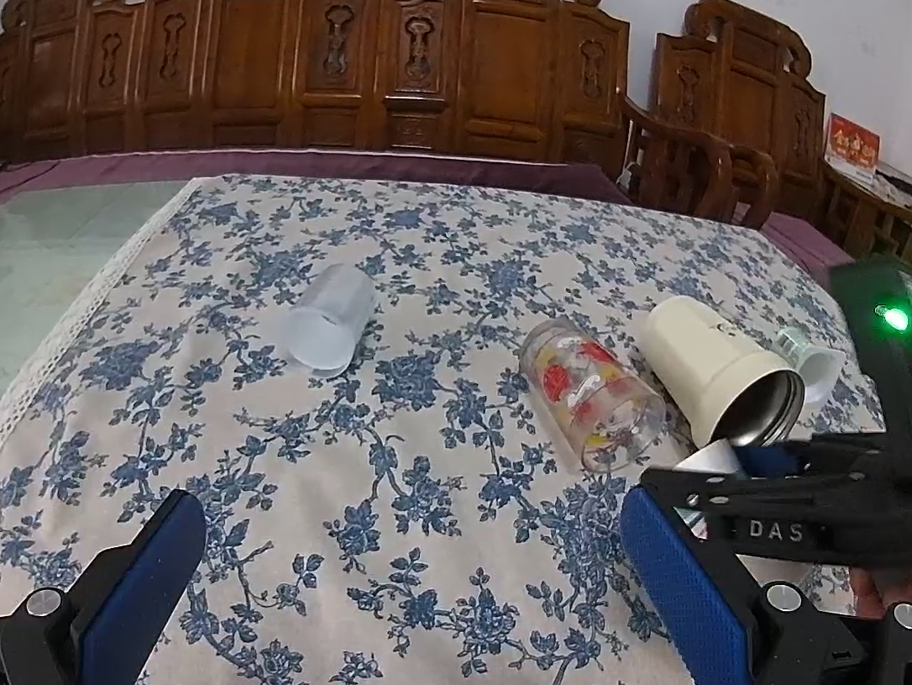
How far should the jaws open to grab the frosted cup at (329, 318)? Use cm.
5 cm
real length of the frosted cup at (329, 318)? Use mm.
88 mm
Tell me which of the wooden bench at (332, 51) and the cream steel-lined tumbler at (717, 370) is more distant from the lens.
The wooden bench
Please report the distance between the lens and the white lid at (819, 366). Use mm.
375 mm
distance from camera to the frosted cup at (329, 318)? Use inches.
14 in
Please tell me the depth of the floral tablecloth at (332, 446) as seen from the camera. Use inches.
13 in
